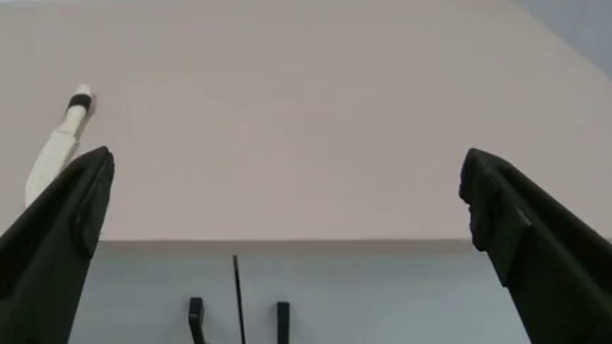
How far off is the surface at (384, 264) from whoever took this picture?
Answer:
373 mm
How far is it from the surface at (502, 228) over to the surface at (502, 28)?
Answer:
564 mm
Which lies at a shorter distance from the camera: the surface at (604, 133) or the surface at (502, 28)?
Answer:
the surface at (604, 133)
